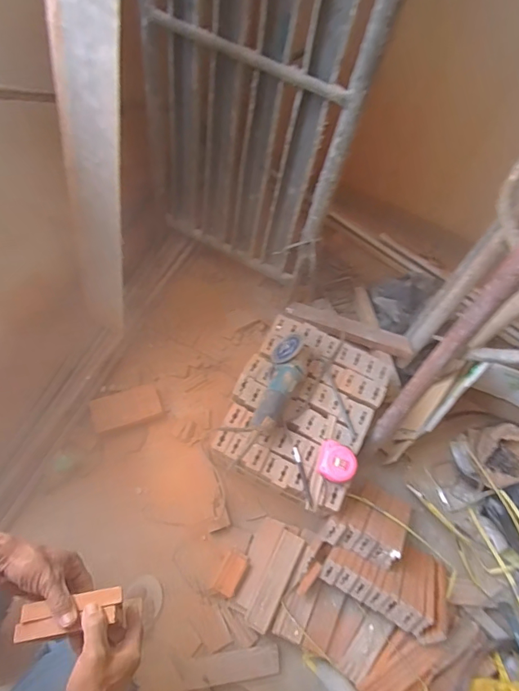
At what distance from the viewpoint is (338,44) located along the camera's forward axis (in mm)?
847

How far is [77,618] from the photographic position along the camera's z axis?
47.4 centimetres

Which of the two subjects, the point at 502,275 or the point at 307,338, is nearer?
the point at 502,275

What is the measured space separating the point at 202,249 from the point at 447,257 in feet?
3.077

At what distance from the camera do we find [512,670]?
1.035 m

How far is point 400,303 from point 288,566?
84.3 centimetres

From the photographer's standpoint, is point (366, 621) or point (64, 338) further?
point (64, 338)

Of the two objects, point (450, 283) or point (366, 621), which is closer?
point (366, 621)

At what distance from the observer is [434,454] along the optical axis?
128.3 cm

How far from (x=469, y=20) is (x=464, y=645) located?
1552 millimetres

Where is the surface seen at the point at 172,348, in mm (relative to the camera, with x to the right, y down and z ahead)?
(-271, 15, 1343)

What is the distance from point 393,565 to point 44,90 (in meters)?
1.258

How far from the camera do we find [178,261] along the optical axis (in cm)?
141.0

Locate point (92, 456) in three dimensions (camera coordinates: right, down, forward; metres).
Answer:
(-0.456, 0.305, 1.150)

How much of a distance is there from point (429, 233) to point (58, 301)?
1.322 meters

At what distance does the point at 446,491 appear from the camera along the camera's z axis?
48.62 inches

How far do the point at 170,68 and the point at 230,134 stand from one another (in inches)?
7.38

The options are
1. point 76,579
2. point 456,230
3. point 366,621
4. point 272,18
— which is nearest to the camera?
point 76,579

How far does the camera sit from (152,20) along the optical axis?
0.923 meters

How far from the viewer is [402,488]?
1214mm

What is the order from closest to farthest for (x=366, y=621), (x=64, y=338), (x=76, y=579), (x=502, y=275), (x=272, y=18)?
(x=76, y=579)
(x=502, y=275)
(x=272, y=18)
(x=366, y=621)
(x=64, y=338)

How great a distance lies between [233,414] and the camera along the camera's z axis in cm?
105.4

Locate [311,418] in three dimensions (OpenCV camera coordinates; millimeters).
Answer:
(130, 186, 1062)
